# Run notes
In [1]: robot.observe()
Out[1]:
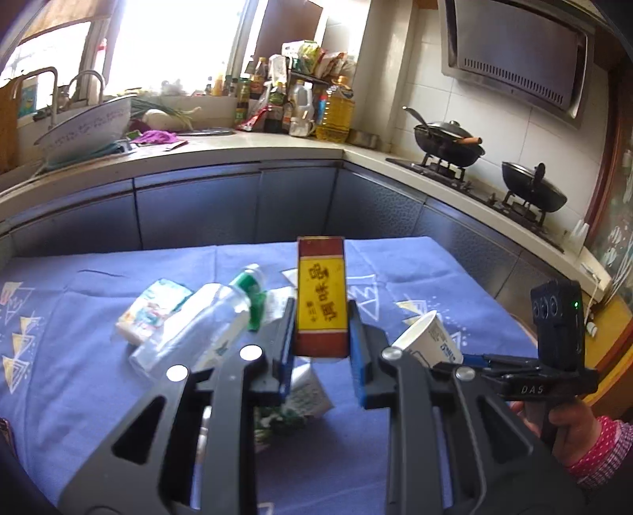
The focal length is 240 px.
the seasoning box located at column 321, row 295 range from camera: 4.4 in
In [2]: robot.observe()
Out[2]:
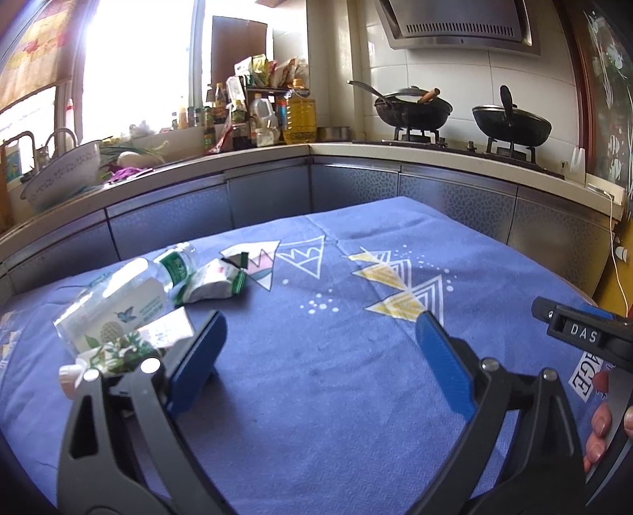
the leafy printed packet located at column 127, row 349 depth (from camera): 4.7 in
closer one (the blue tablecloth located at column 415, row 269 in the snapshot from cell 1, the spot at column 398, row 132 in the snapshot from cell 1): The blue tablecloth located at column 415, row 269 in the snapshot from cell 1
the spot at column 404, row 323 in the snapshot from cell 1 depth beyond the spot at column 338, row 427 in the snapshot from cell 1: 4.9 in
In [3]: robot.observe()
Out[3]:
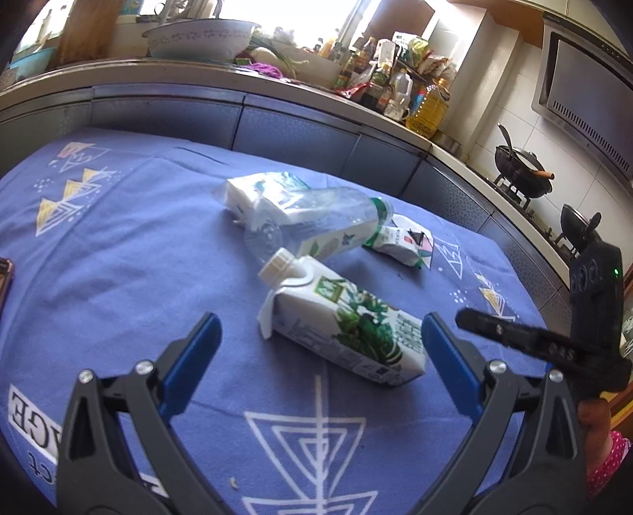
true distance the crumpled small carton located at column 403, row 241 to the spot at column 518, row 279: 14.5 in
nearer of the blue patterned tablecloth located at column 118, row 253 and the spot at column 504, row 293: The blue patterned tablecloth located at column 118, row 253
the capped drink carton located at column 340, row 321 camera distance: 5.7 in
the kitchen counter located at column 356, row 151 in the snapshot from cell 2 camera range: 30.5 in
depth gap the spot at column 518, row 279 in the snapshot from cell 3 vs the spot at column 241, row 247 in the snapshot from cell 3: 7.6 in
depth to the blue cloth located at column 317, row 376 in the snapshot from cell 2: 6.5 in
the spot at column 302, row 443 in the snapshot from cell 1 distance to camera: 6.8 in
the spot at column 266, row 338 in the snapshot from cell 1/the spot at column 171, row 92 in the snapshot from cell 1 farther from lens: The spot at column 171, row 92 in the snapshot from cell 1
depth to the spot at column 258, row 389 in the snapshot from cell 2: 6.1 in
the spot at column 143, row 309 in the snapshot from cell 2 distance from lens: 7.3 in
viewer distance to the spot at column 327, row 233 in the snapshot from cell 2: 14.2 in
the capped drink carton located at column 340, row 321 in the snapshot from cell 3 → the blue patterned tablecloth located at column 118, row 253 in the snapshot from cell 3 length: 7.5 in
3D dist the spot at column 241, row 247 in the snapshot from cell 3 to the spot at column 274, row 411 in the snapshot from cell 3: 5.8 in
